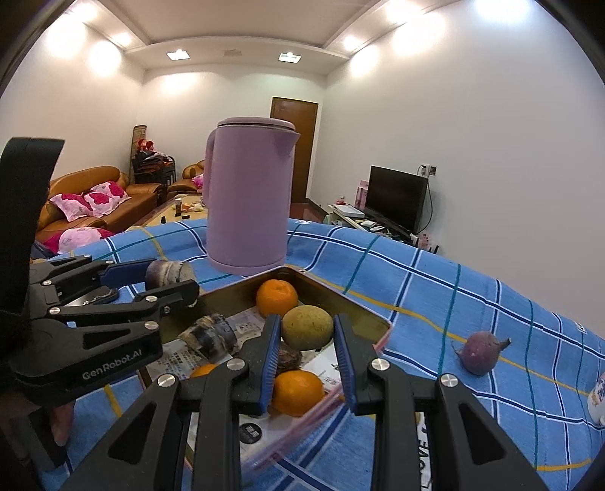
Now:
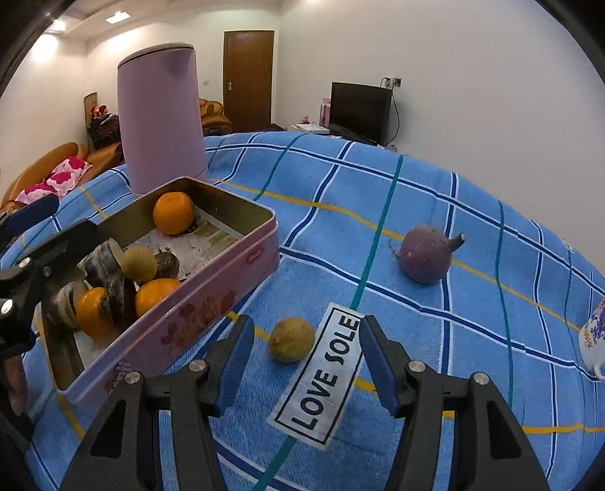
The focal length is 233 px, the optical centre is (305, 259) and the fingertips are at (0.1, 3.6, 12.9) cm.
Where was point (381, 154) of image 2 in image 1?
[443, 264]
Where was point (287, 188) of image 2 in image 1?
[370, 290]
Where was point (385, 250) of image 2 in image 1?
[450, 349]
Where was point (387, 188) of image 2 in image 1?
[449, 297]
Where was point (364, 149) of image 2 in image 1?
[429, 258]
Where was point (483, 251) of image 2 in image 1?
[517, 345]
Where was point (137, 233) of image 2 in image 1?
[232, 310]
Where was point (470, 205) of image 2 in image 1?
[509, 309]
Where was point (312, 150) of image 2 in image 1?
[389, 255]
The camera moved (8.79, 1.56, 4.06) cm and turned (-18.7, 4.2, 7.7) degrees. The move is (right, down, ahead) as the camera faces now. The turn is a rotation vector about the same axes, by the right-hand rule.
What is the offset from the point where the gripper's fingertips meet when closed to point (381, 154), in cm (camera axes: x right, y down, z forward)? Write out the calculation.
Same point in image 1: (443, 264)
Lens distortion: too large to triangulate
Depth: about 28.0 cm
Right of the camera: about 10.3 cm
Down from the camera: about -14.3 cm
Offset = (right, down, depth) - fingertips = (10.3, -14.3, 28.0) - (0.1, 3.6, 12.9) = (10.2, -17.9, 15.1) cm
If I closed now, would that point be between the fingertips? no
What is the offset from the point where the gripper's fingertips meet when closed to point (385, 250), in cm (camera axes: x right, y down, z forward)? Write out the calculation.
Same point in image 1: (450, 349)
Lens distortion: too large to triangulate
Depth: about 21.6 cm
Right of the camera: about 7.8 cm
Down from the camera: about -0.9 cm
Offset = (right, down, depth) - fingertips = (7.8, -0.9, 21.6) - (0.1, 3.6, 12.9) = (7.7, -4.5, 8.7) cm
If I closed now, would that point be between the fingertips? no
